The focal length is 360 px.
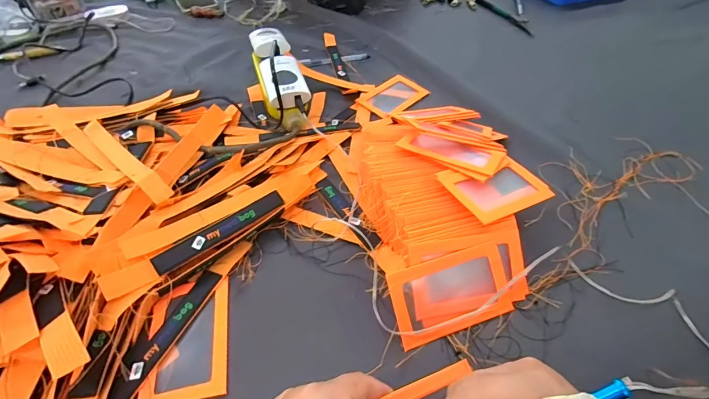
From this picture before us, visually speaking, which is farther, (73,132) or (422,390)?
(73,132)

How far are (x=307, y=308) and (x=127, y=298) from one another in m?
0.15

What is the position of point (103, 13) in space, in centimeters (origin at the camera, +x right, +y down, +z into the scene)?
(-48.6, -35.8, 70.1)

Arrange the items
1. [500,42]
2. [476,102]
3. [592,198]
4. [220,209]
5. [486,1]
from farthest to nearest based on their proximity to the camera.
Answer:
[486,1]
[500,42]
[476,102]
[592,198]
[220,209]

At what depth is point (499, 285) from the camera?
1.042 feet

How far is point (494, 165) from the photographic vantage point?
36.6cm

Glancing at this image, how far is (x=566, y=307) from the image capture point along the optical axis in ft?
1.06

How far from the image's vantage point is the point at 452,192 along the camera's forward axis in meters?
0.33

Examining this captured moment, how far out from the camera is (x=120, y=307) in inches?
11.49

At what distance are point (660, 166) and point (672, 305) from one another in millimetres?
212

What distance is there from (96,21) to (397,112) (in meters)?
0.62

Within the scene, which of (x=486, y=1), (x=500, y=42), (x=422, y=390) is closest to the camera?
(x=422, y=390)

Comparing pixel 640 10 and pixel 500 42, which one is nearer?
pixel 500 42

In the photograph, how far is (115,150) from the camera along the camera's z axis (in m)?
0.41

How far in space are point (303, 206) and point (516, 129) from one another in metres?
0.31

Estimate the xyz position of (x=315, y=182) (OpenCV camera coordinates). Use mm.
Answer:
(-46, -20, 422)

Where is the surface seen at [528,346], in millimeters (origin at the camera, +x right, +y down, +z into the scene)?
(143, 121, 297)

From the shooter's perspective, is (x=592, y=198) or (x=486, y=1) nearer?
(x=592, y=198)

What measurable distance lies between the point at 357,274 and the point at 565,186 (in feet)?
0.90

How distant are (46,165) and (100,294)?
0.734 ft

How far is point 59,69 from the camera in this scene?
612 mm

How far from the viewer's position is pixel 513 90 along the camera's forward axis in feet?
1.85

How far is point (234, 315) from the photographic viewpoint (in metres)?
0.32
